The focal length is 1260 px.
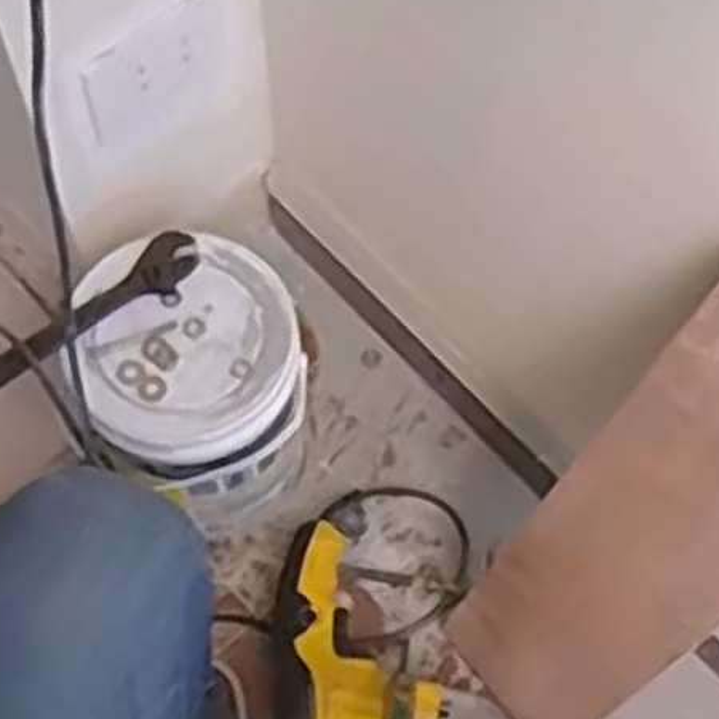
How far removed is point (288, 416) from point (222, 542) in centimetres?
18.3

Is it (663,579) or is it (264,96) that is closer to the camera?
(663,579)

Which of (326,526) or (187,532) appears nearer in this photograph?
(187,532)

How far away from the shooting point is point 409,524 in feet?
3.47

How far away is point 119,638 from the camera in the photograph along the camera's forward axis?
0.54 meters

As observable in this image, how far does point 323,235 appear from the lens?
3.604ft

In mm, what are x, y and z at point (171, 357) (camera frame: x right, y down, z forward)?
(-135, -1, 907)

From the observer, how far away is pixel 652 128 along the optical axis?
0.70m

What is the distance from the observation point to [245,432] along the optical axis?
91.1cm

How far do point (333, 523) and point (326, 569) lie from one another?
48mm

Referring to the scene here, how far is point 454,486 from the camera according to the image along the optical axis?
1084mm

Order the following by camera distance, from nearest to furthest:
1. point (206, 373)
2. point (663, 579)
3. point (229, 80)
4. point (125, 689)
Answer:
point (125, 689), point (663, 579), point (206, 373), point (229, 80)

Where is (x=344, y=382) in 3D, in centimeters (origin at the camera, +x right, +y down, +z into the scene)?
(-1.4, 2.2, 112.7)

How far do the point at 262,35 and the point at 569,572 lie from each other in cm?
46.3

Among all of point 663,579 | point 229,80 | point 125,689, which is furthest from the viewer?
point 229,80

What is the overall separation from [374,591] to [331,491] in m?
0.10

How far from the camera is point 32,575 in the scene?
54.9 cm

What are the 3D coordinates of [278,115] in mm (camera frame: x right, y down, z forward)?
(-67, -198, 1064)

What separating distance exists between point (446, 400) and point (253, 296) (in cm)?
23.2

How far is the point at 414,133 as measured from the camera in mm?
947

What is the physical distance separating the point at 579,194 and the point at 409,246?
0.24 m

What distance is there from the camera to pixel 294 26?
38.22 inches

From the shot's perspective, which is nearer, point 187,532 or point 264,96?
point 187,532
